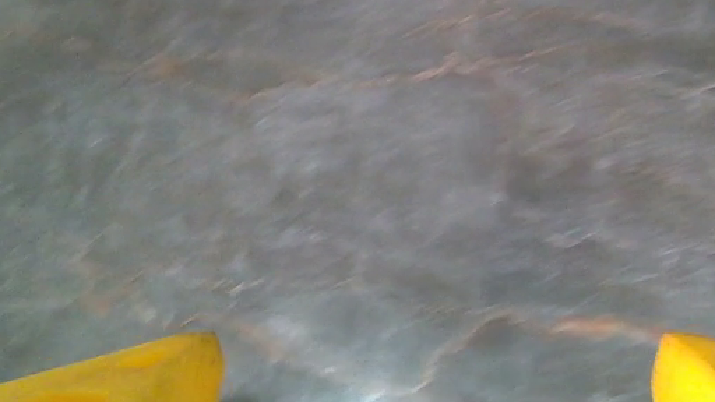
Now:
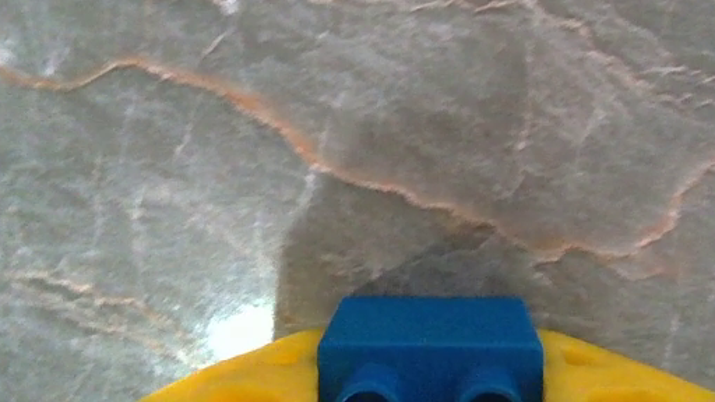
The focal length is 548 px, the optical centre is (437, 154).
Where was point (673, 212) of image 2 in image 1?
[430, 372]
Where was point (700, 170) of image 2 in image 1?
[439, 352]
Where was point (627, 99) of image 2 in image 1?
[402, 321]
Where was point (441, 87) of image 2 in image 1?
[323, 320]
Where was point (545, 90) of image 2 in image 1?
[366, 319]
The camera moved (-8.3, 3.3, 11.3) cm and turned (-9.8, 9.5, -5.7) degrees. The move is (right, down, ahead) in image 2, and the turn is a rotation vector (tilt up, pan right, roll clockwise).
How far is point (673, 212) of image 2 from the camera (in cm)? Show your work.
Same point in image 1: (430, 372)
Lens distortion: small
Corrected for the turn = (430, 372) rotated by (9.8, -9.5, 5.7) degrees = (324, 266)
Parallax in x = 324 − 673 = -349 px
Pixels from centre = 324 − 437 = -113 px
Depth = (focal length × move right − pixels from centre × move ahead) / parallax = (548 × (-8.3) − (-113) × 11.3) / (-349) = (-4548.4 − (-1276.9)) / (-349) = -3271.5 / (-349) = 9.4 cm
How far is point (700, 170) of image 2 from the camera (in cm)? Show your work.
Same point in image 1: (439, 352)
Lens distortion: small
Corrected for the turn = (439, 352) rotated by (9.8, -9.5, 5.7) degrees = (335, 248)
Parallax in x = 335 − 700 = -365 px
Pixels from centre = 335 − 437 = -102 px
Depth = (focal length × move right − pixels from centre × move ahead) / parallax = (548 × (-8.3) − (-102) × 11.3) / (-365) = (-4548.4 − (-1152.6)) / (-365) = -3395.8 / (-365) = 9.3 cm
